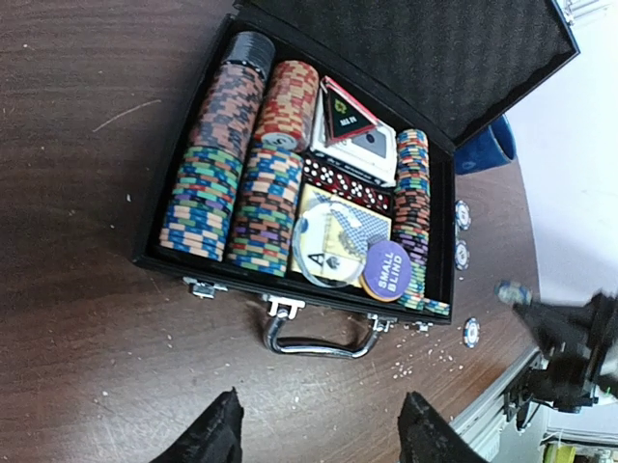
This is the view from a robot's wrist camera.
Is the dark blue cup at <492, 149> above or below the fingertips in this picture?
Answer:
In the picture, the dark blue cup at <492, 149> is above the fingertips.
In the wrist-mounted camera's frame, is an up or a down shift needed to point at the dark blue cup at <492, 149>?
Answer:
Up, toward the dark blue cup at <492, 149>.
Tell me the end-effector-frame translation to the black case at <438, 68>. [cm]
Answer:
It's 11.8 cm right, 13.0 cm up and 26.5 cm forward.
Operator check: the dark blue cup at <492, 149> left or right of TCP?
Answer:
Right, that's it.
